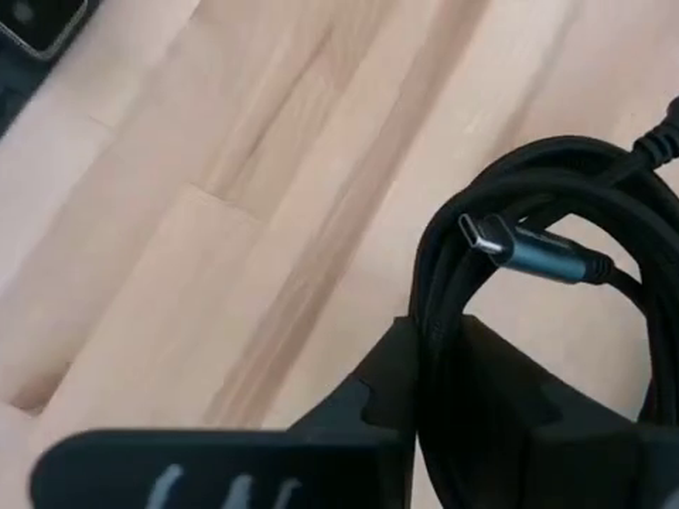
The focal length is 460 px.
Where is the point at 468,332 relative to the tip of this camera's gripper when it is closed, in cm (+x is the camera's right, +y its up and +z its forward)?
(0.5, 0.3, -1.6)

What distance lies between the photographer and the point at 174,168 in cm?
23.8

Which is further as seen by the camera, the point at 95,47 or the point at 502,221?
the point at 95,47

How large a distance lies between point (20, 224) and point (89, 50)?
95mm

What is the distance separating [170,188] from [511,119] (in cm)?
18.0

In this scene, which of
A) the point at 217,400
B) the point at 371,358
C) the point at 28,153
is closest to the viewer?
the point at 371,358

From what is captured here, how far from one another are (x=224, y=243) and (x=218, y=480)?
201 millimetres

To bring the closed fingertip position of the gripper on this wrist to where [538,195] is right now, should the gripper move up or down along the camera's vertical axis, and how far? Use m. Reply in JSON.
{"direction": "up", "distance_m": 0.032}

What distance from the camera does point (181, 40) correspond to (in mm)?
249

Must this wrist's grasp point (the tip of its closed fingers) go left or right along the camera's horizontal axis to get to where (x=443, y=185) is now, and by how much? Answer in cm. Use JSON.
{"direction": "right", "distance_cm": 3.3}

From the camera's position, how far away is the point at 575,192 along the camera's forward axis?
9.2cm

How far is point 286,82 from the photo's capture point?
0.803 feet

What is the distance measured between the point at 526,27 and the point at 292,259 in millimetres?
183

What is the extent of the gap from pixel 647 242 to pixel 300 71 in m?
0.201

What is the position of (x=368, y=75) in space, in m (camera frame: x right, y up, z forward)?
(0.016, 0.095, 0.245)

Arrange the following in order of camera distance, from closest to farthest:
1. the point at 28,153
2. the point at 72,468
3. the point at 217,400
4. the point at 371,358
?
the point at 72,468 < the point at 371,358 < the point at 217,400 < the point at 28,153

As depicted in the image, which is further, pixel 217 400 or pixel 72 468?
pixel 217 400

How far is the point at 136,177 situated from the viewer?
0.238 metres

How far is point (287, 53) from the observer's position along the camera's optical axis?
248 mm

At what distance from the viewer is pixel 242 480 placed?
0.121 ft

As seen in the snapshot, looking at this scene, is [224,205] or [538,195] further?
[224,205]

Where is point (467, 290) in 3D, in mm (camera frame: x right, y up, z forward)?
(27, -7, 93)

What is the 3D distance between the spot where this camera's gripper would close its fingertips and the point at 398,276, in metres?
0.120

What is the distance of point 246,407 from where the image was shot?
0.219 metres

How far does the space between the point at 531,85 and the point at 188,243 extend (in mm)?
199

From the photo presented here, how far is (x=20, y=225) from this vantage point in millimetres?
235

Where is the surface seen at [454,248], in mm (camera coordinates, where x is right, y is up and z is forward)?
(24, 1, 95)
